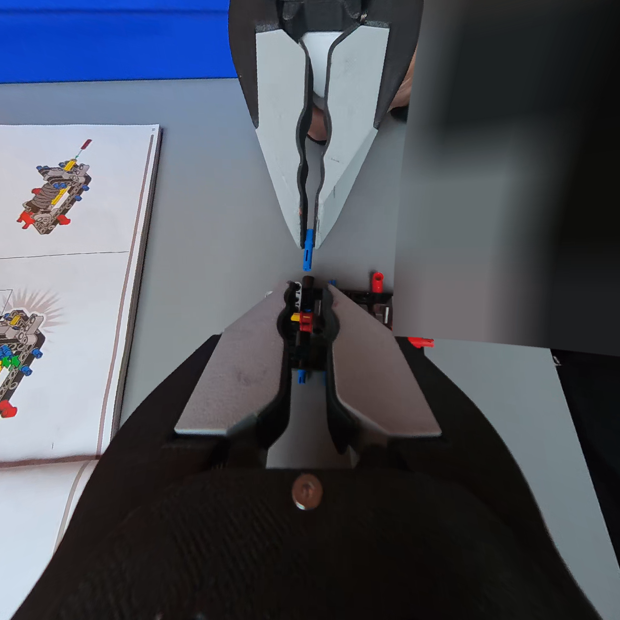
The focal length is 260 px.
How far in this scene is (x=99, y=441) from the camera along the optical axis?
0.144 meters

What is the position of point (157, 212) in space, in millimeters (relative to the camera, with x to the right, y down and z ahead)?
(-121, -77, 206)

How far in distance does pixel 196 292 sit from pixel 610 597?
290 mm

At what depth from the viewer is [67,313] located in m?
0.168

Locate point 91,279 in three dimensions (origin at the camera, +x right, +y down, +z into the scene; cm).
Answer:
(-14.8, -2.1, 17.7)

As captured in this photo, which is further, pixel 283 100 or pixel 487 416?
pixel 487 416

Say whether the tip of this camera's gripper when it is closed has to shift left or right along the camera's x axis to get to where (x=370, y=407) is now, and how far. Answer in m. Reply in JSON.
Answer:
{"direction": "right", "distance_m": 0.016}

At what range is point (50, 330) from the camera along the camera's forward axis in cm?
16.4

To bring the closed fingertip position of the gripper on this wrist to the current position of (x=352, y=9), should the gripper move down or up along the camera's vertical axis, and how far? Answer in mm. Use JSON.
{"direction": "up", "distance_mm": 121}

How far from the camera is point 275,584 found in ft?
0.130

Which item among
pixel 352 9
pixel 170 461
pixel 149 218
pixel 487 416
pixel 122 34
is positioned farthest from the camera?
pixel 122 34

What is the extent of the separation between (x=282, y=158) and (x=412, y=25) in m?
0.079

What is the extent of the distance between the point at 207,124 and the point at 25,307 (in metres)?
0.206

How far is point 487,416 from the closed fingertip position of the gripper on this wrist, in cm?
14.0

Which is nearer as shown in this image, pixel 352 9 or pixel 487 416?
pixel 352 9

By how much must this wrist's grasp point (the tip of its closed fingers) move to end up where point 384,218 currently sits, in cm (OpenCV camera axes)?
(6.2, -6.1, 6.2)

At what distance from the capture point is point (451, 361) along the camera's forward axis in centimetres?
17.6

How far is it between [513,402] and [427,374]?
136 millimetres

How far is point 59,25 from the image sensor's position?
0.213 m

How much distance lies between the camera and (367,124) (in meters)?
0.126

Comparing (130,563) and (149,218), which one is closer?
(130,563)

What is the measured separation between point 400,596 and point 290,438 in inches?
4.84

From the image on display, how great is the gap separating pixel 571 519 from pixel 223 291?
0.250 meters

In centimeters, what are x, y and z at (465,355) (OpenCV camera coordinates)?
(10.6, 3.1, 17.8)

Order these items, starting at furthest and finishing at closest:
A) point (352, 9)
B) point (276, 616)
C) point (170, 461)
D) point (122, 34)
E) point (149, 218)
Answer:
point (122, 34), point (149, 218), point (352, 9), point (170, 461), point (276, 616)

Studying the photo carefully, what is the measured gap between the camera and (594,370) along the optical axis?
18.4 cm

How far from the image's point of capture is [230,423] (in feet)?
0.216
